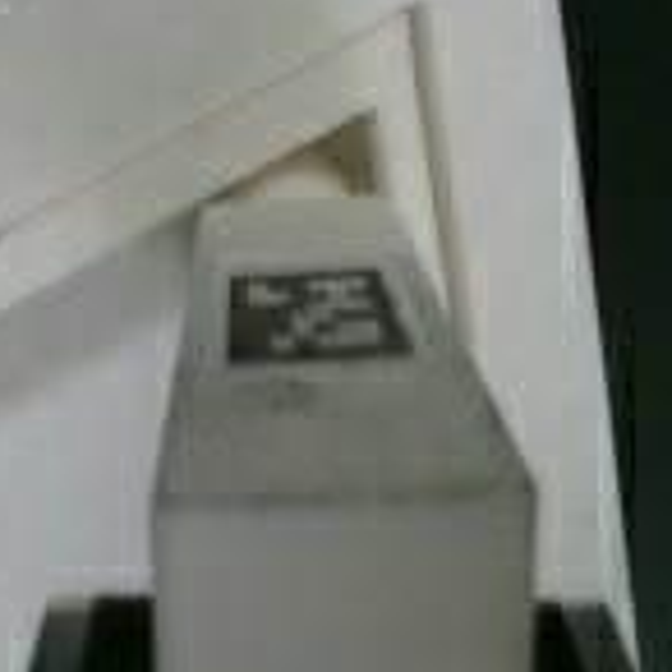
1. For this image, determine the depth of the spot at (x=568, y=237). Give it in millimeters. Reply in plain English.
122 mm or so.
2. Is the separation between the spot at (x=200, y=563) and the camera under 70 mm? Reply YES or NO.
YES
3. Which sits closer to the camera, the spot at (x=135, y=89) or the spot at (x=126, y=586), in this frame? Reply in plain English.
The spot at (x=135, y=89), I think.
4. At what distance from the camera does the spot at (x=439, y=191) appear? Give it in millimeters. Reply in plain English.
120 mm, roughly.
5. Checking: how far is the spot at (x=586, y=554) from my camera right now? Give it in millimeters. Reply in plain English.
I'd say 131 mm.
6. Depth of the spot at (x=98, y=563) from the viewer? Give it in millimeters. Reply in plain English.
Approximately 150 mm.
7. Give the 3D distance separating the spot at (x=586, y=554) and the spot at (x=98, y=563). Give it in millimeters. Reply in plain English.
Roughly 95 mm in a straight line.
